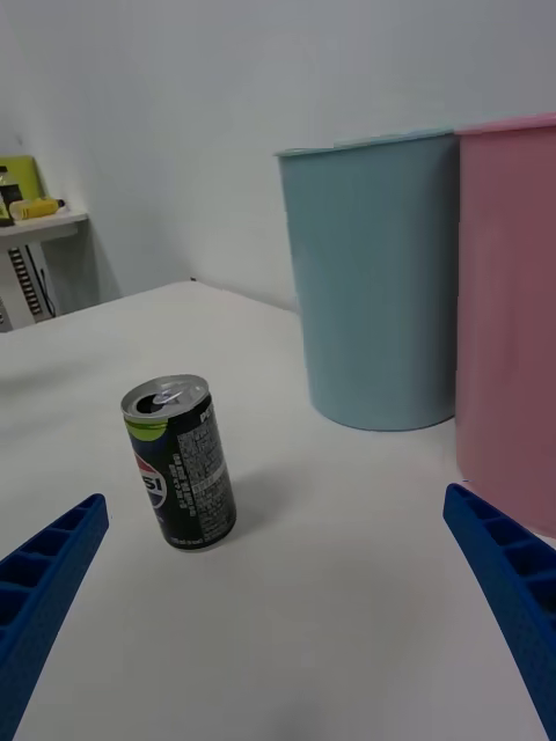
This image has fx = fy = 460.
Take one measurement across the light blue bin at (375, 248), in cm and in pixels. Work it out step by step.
Actual span ≈ 21.8 cm
Edges: (367, 142), (405, 429)
Span in the image = sqrt((405 - 367)^2 + (429 - 142)^2) = 290 px
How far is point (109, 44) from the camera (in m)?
0.911
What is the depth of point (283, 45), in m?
0.527
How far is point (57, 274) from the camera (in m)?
2.423
